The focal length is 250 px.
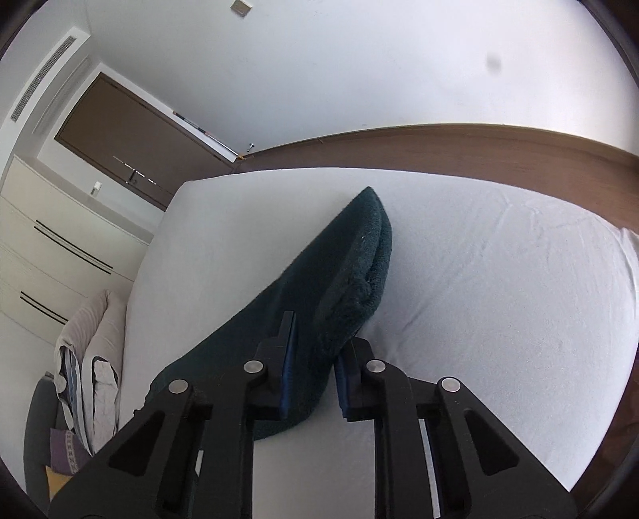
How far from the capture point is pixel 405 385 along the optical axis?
0.07 m

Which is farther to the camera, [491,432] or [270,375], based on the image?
[270,375]

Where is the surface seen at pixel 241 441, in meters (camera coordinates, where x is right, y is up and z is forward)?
(-0.020, -0.046, 0.047)

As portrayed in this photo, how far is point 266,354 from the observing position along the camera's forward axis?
0.293ft

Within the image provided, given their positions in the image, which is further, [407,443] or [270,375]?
[270,375]

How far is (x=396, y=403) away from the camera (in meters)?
0.06

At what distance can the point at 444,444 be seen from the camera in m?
0.05

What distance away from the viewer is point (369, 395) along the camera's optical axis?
0.07 m

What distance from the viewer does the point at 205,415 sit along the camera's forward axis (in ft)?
0.20

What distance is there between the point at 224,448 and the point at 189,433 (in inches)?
0.72

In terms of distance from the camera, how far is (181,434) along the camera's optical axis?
0.157ft

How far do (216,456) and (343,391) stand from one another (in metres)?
0.05

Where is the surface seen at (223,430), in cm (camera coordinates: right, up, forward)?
(-2.6, -4.6, 5.0)

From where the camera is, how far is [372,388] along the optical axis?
7.5 cm

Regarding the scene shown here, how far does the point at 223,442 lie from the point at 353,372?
52 millimetres
